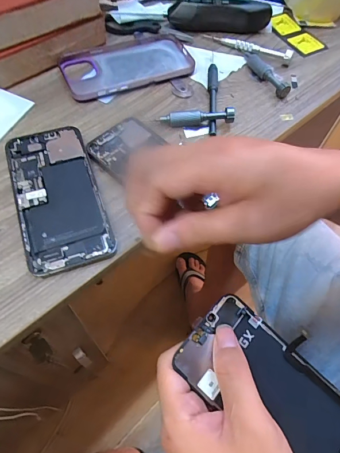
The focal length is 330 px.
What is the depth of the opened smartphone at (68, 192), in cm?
31.9
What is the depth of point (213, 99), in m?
0.392
